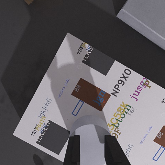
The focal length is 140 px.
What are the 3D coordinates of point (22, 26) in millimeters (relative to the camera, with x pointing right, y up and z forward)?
(-82, 75, 192)

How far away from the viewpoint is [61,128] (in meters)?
0.175

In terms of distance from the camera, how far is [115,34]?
7.59 inches

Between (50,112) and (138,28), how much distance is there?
0.499 feet

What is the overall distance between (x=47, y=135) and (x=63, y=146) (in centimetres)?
2.5

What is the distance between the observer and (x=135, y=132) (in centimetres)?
17.5

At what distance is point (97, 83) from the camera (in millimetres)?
168

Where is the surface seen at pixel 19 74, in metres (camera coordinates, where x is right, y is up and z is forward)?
(-0.090, 0.012, 0.200)

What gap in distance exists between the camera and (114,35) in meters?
0.193

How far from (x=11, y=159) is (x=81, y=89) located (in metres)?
0.160

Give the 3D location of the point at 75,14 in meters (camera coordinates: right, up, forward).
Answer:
(-0.010, 0.091, 0.190)

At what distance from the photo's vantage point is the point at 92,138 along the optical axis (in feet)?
0.484

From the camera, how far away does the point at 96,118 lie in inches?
6.54

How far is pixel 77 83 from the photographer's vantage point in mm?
169

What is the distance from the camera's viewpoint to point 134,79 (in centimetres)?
16.8
